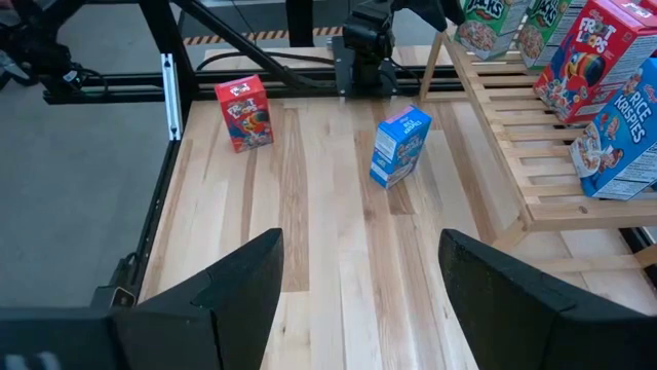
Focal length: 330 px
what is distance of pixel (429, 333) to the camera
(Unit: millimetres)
Approximately 434 mm
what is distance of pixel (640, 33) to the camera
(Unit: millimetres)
Approximately 321 mm
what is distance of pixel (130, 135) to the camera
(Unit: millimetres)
Approximately 1782 mm
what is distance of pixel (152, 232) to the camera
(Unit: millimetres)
Approximately 514 mm
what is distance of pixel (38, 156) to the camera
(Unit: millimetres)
Approximately 1687 mm
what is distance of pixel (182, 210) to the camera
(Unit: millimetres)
Approximately 539 mm
